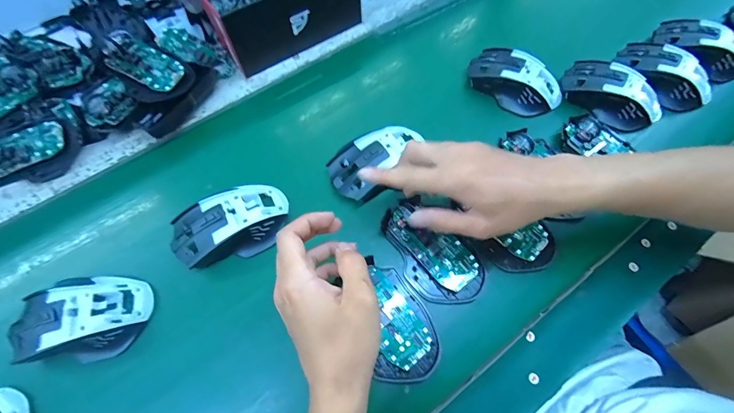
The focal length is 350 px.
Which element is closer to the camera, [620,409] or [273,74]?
[620,409]

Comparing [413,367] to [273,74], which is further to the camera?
[273,74]

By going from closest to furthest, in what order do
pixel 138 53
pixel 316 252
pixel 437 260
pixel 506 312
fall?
pixel 316 252 < pixel 437 260 < pixel 506 312 < pixel 138 53

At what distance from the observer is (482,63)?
43.1cm

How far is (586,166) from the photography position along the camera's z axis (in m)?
0.279

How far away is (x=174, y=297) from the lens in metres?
0.336

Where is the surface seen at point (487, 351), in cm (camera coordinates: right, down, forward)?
(12.7, 15.3, 36.4)

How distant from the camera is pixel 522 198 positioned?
271 mm

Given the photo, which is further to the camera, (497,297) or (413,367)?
(497,297)

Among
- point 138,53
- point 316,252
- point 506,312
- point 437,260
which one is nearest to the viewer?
point 316,252

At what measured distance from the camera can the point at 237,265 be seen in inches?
13.60

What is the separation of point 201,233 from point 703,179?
42.7 cm

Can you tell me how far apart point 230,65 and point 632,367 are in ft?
2.076

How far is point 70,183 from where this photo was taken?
0.392 metres

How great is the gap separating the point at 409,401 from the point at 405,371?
5.8 centimetres

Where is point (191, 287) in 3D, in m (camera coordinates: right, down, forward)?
(-0.173, 0.080, 0.340)

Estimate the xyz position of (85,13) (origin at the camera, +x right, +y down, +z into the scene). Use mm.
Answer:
(-361, -247, 443)

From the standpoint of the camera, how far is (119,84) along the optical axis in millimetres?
411

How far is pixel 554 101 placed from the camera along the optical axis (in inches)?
16.50

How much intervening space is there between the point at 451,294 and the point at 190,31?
0.458m

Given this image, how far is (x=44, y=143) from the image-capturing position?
0.386 metres

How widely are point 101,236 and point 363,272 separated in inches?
11.75

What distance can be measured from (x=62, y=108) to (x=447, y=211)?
0.475 meters
